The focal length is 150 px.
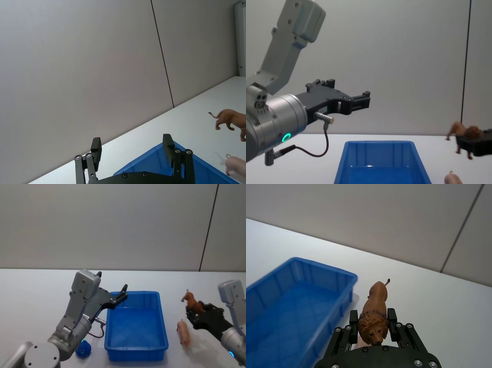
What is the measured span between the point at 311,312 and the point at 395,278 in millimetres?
261

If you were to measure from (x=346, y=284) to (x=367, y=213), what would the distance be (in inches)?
10.72

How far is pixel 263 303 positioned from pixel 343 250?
324 mm

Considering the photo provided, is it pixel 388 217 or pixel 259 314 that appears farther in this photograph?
pixel 388 217

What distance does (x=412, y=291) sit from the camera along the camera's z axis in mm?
435

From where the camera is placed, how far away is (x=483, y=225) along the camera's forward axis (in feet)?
1.30

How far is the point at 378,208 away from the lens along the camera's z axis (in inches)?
18.97

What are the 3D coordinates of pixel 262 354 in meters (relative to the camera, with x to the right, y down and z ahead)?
(-0.188, 0.141, 0.267)

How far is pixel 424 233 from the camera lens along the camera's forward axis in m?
0.47

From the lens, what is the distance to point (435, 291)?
0.44m

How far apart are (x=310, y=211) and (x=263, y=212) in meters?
0.27

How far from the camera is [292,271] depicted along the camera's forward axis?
38.2cm

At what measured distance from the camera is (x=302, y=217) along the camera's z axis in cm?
61.6

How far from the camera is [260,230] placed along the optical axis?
2.106 feet

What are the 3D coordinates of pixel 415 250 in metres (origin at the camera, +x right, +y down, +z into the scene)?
(0.160, -0.088, 0.510)

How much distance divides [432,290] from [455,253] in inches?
5.59

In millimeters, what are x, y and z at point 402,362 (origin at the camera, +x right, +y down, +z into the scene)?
(22, 58, 100)

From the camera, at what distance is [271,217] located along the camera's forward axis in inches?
26.70

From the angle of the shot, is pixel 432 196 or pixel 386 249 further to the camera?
pixel 386 249

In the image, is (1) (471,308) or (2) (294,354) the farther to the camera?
(1) (471,308)

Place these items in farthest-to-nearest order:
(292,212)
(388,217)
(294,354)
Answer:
1. (292,212)
2. (388,217)
3. (294,354)

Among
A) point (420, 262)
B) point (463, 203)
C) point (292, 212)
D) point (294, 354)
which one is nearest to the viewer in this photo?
point (294, 354)

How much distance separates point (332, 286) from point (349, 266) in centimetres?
13.1
